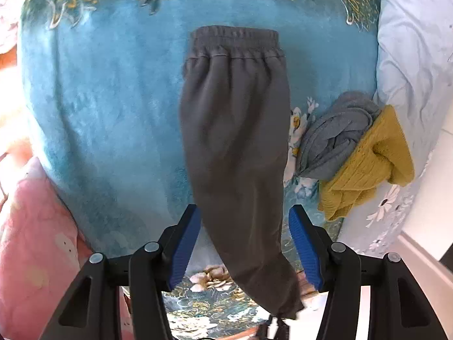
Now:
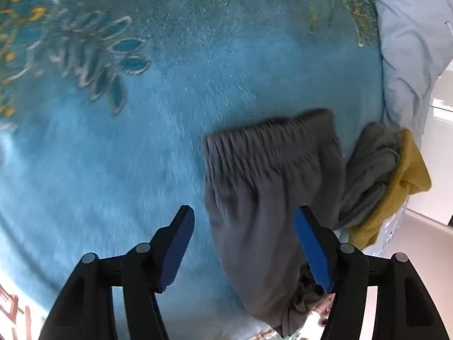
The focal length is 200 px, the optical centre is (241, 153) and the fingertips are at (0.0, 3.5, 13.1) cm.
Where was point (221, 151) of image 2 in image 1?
[196, 35]
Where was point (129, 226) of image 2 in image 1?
[133, 76]
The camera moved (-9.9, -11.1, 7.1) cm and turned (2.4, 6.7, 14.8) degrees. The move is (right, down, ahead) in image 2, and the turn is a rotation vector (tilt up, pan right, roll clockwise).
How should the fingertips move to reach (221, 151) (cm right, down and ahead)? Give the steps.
In image 1: (196, 35)
Lens distortion: too large to triangulate
Estimated depth: about 15.6 cm
Right of the camera = (x - centre x) * depth / focal length = (221 - 241) * 15.6 / 200 = -1.6 cm
Down from the camera = (y - centre y) * depth / focal length = (151 - 153) * 15.6 / 200 = -0.2 cm
From the fingertips = (right, down, depth) - fingertips = (-1.6, -0.2, 15.6) - (0.0, 3.5, 13.1) = (-1.6, -3.7, 2.5) cm
Between the fingers? no
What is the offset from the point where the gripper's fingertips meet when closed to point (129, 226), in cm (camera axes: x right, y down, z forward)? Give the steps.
In image 1: (133, 76)
Lens distortion: too large to triangulate
Estimated depth: about 14.1 cm
Right of the camera: about -9.5 cm
Down from the camera: about 6.1 cm
From the fingertips = (right, down, depth) - fingertips = (-9.5, 6.1, 14.1) - (0.0, 3.5, 13.1) = (-9.5, 2.6, 1.0) cm
Between the fingers? no
